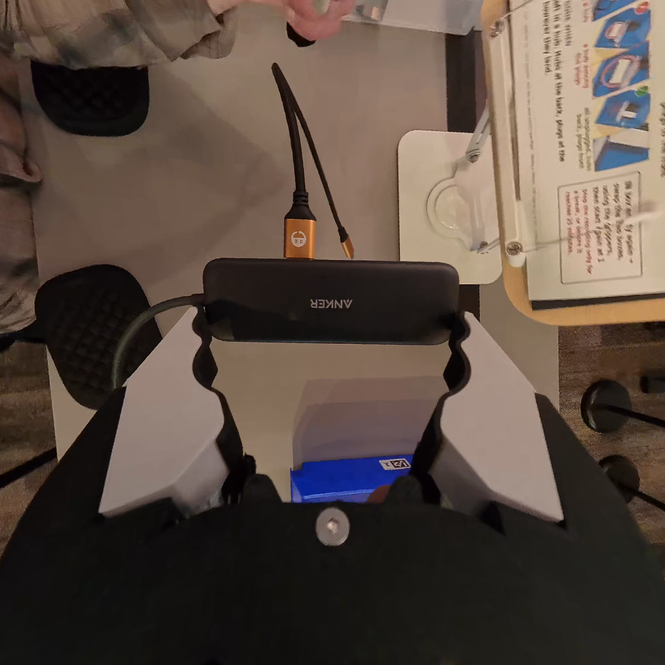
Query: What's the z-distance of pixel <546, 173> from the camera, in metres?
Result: It's about 0.244 metres away.
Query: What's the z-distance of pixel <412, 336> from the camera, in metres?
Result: It's about 0.139 metres away.
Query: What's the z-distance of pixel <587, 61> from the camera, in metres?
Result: It's about 0.228 metres away.
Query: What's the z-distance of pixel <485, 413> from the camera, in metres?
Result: It's about 0.076 metres away.
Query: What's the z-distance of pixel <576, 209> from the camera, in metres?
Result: It's about 0.237 metres away.
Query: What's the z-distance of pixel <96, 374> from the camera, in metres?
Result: It's about 0.365 metres away.
